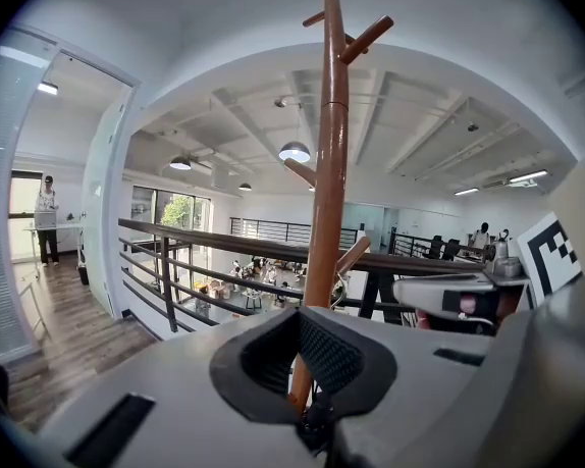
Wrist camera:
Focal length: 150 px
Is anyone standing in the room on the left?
Yes, a person is standing in there near a white table.
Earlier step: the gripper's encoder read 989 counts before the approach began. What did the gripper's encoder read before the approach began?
It read 989 counts.
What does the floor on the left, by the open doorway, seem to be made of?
Wood or wood-look planks
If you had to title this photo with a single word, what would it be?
Mezzanine
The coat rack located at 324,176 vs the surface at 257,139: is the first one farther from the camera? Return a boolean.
False
